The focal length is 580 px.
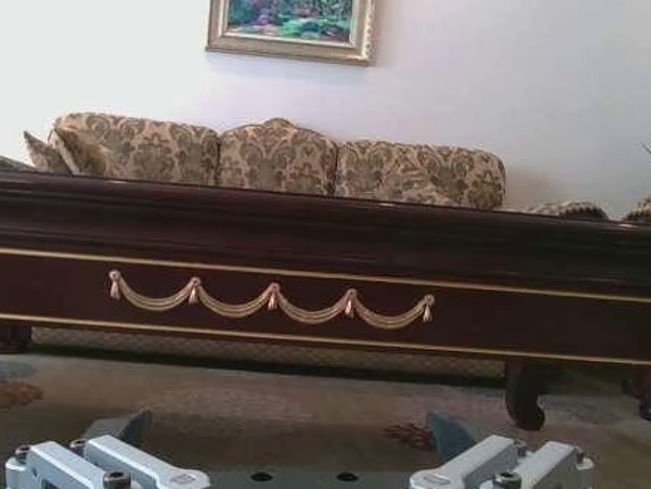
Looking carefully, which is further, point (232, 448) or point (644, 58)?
point (644, 58)

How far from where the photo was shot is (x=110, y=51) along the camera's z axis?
109.13 inches

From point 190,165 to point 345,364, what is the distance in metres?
1.12

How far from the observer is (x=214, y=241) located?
0.79 m

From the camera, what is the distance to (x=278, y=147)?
8.557 ft

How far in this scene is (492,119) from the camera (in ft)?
9.89

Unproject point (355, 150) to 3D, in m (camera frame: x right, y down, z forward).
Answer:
(0.129, -0.413, 2.664)

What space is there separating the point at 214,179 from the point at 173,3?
0.94 m

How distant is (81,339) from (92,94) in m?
1.42

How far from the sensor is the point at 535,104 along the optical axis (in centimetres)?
304.1

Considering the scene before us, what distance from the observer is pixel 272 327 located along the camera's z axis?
0.81 metres

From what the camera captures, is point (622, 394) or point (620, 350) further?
point (622, 394)

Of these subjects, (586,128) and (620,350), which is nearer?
(620,350)

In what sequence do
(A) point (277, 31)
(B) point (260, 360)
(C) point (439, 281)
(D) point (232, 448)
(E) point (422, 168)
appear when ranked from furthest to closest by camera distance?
(A) point (277, 31), (E) point (422, 168), (B) point (260, 360), (D) point (232, 448), (C) point (439, 281)

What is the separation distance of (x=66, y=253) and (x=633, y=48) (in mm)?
3142

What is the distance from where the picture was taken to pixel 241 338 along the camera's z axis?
31.69 inches

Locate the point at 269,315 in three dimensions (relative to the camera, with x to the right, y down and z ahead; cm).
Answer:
(-7.8, 10.0, 80.9)

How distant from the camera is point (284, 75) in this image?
2.89m

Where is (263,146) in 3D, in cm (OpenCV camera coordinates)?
(-27.7, -43.1, 260.4)

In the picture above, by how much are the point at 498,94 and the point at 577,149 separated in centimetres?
48.0

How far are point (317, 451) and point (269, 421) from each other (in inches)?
8.46

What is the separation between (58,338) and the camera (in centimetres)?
185.5

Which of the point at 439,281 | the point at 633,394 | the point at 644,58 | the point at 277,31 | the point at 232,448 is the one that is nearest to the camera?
the point at 439,281
